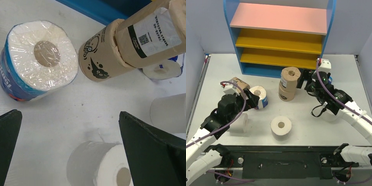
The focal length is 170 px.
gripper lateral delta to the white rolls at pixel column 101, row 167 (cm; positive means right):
4.7
